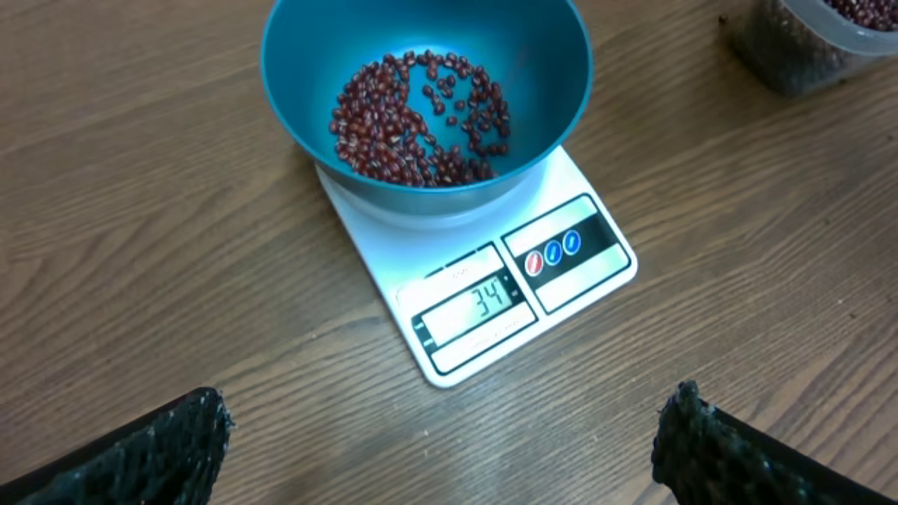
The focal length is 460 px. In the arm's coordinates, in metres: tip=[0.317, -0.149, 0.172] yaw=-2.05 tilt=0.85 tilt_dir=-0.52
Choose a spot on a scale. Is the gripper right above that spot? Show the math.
Scale: at (372, 239)
Spot straight below the gripper: (431, 432)
Offset right in the image ≈ -0.038 m
Offset up in the image ≈ 0.109 m
Image right, in the arm's axes = (cos(yaw), sin(yaw)) = (cos(-2.05), sin(-2.05)) = (-0.461, -0.887)
Image up, in the arm's axes = (-sin(yaw), cos(yaw)) = (0.887, -0.461)
Move = offset right × image right + offset up × image up = -0.038 × (-0.461, -0.887) + 0.109 × (0.887, -0.461) = (0.114, -0.017) m
Goal = tip + move = (0.317, -0.149) + (0.114, -0.017) = (0.431, -0.166) m
Distance to move = √(0.114² + (-0.017)²) = 0.115 m
Lined up (within 0.02 m)? 0.115 ≥ 0.02, so no
